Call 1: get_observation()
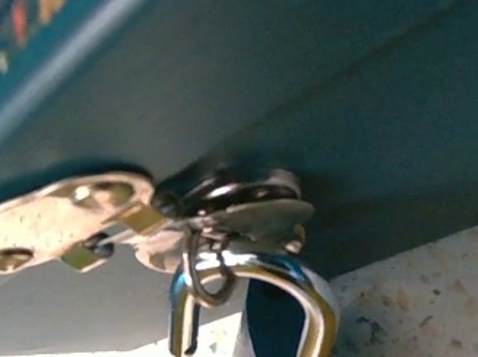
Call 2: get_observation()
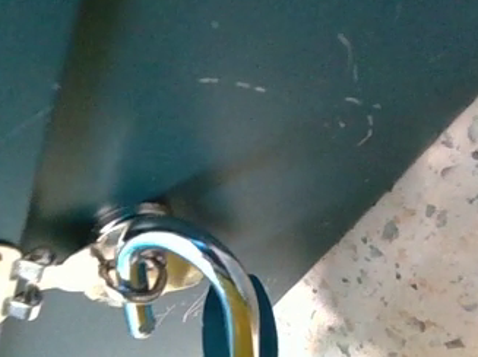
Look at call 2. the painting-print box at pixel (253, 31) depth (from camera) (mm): 58
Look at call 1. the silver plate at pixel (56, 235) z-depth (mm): 54
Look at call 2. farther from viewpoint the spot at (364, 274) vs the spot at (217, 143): spot at (364, 274)
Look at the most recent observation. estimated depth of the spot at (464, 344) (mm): 84
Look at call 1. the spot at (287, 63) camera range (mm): 42
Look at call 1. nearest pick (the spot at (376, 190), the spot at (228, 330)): spot at (376, 190)
